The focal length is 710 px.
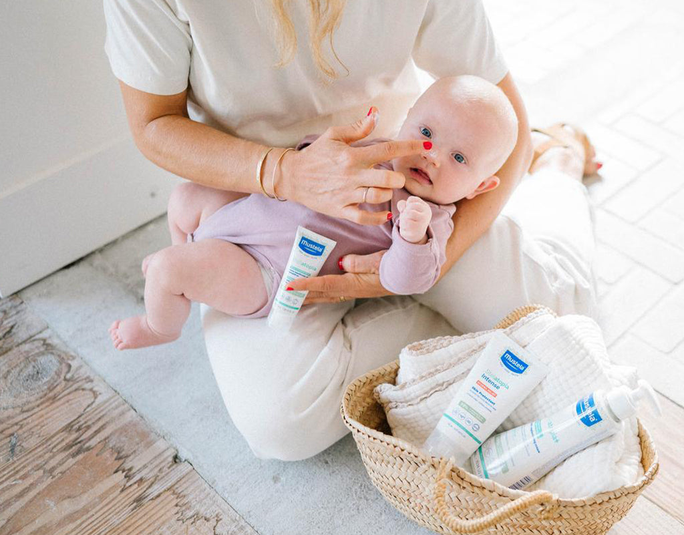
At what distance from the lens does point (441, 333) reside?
1.37 metres

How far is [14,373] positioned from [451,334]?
0.88 metres

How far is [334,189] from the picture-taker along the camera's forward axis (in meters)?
1.07

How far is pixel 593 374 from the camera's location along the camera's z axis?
1047mm

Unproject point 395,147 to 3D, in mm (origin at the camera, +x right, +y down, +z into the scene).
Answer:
(78, -176, 1035)

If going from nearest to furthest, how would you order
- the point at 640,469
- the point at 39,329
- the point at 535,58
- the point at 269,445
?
the point at 640,469, the point at 269,445, the point at 39,329, the point at 535,58

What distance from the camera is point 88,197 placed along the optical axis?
63.5 inches

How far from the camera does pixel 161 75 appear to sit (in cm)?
112

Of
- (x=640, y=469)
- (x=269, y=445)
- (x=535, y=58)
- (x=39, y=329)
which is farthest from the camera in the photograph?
(x=535, y=58)

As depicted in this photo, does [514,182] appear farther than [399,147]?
Yes

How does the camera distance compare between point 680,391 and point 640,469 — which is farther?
point 680,391

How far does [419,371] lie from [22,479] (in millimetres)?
733

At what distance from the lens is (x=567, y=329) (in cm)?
108

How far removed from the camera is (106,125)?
1.58 m

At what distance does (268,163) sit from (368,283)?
0.85ft

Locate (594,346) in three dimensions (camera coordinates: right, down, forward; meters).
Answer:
(0.39, 0.12, 1.09)

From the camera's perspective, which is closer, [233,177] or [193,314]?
[233,177]

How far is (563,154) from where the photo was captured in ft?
5.57

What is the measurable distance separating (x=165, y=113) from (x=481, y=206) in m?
0.57

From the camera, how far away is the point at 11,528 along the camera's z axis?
119 centimetres

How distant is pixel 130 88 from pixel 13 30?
0.38 meters

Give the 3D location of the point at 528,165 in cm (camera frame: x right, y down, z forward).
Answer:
(36, -20, 139)

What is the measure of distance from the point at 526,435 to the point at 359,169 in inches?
18.3
